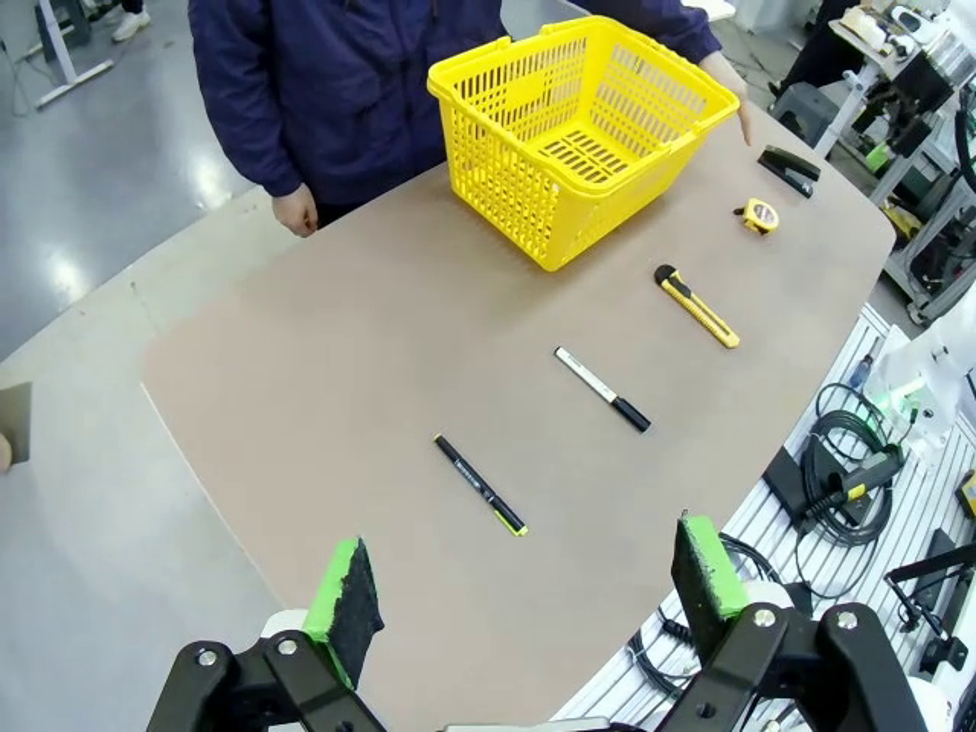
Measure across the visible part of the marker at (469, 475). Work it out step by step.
Physical span: about 13.5 cm
Edges: (434, 437), (524, 535)
Span in pixels = sqrt((524 - 434)^2 + (535 - 437)^2) = 133 px
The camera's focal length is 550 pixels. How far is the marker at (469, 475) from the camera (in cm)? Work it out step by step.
Distance = focal length * physical span / span in pixels = 550 * 13.5 / 133 = 55.8 cm
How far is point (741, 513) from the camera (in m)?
0.72
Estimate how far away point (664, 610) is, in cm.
64.3
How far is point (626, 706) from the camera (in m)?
0.58
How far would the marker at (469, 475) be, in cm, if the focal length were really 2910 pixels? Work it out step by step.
Distance = focal length * physical span / span in pixels = 2910 * 13.5 / 133 = 295.4 cm
